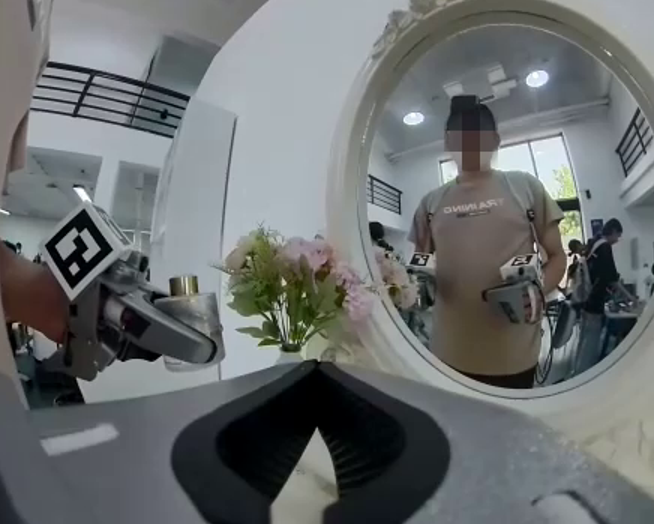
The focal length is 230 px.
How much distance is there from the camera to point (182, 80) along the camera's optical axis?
8.272 feet

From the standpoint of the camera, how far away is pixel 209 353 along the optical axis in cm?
18.5

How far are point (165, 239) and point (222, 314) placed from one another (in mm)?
388

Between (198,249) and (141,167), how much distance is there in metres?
2.373

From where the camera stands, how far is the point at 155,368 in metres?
0.720

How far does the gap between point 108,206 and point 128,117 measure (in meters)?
1.195

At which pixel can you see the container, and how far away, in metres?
(182, 313), 0.188 metres

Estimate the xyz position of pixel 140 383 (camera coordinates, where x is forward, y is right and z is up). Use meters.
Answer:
(0.669, -0.718, -0.479)

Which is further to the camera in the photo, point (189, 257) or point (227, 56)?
point (227, 56)

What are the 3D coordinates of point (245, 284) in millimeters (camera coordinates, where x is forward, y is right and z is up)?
(323, -120, -34)

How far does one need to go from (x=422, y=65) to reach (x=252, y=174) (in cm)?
61.9

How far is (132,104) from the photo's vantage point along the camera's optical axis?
197.7cm

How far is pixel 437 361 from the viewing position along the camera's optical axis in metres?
0.293

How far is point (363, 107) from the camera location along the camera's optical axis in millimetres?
358

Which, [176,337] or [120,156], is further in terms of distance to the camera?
[120,156]

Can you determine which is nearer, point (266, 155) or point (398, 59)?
point (398, 59)

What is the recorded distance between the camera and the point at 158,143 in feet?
7.248

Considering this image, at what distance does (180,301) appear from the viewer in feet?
0.626
